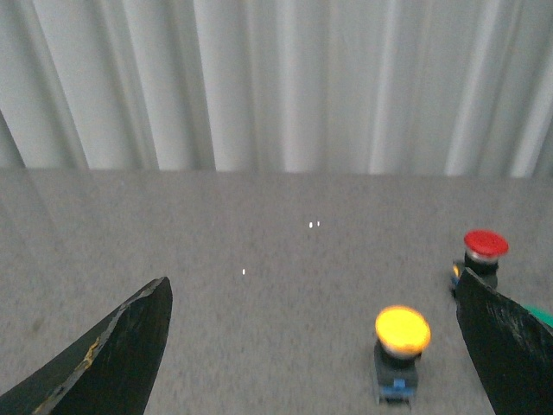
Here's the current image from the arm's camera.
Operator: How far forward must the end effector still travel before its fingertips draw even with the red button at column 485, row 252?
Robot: Along the gripper's pointing direction, the red button at column 485, row 252 lies ahead of the fingertips by 17.8 centimeters.
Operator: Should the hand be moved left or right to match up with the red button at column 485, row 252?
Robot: From the hand's current position, the red button at column 485, row 252 is to the right.
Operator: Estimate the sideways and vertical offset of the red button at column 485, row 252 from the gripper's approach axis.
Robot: Aligning the claw with the red button at column 485, row 252 in the gripper's frame takes 18.4 centimeters right and 12.4 centimeters down.
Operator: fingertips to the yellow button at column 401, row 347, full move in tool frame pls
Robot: Using the gripper's own axes, the move from the fingertips to the yellow button at column 401, row 347 is 7.7 centimeters right, 13.5 centimeters down and 8.2 centimeters forward.
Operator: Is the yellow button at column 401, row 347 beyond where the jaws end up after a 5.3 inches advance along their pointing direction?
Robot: no
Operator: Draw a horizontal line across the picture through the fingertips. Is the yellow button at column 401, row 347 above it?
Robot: No.
